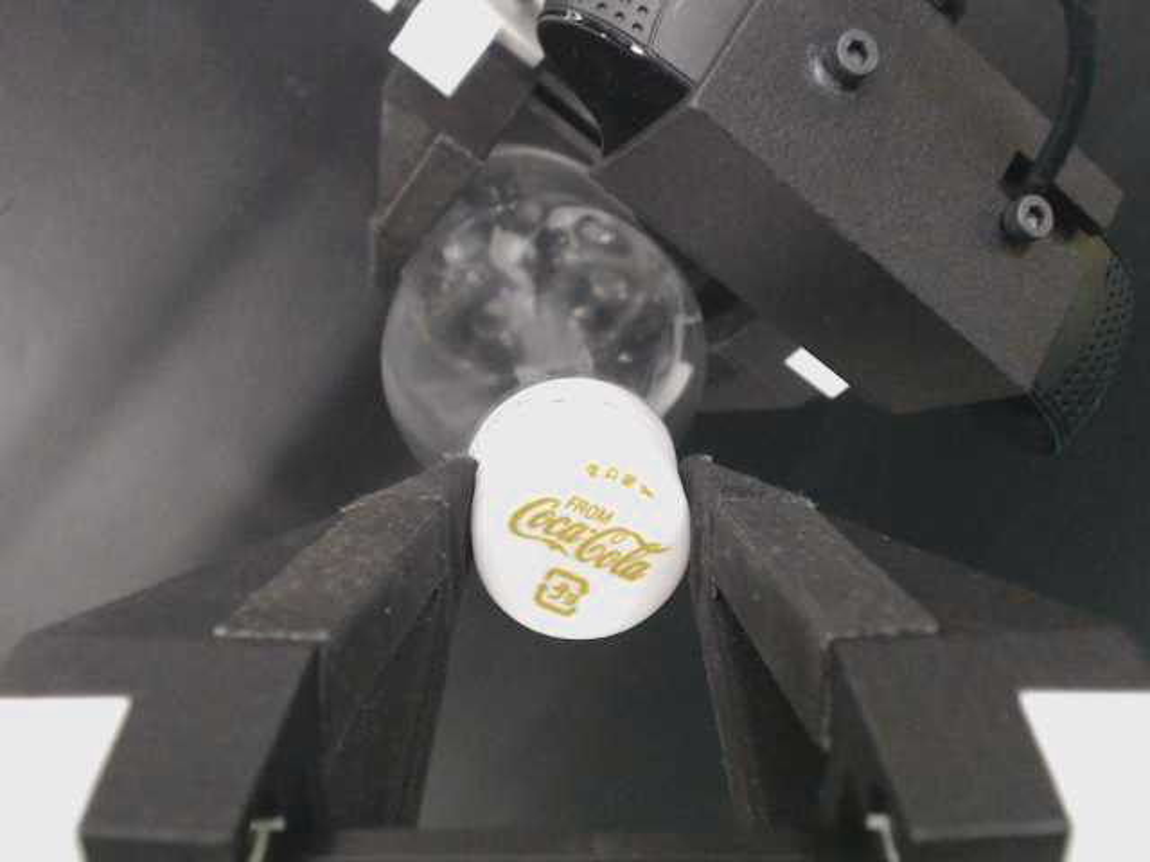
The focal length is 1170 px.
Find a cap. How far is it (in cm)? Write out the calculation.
Pixel: (579, 507)
Endpoints: (565, 377), (591, 638)
Apparent size = √((591 - 565)² + (638 - 377)²) = 262 px
Real size ≈ 3.5 cm
Depth = focal length · real size / apparent size = 1170 · 3.5 / 262 = 15.6 cm
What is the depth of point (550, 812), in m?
0.40
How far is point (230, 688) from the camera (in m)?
0.08
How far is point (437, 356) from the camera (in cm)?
20.4
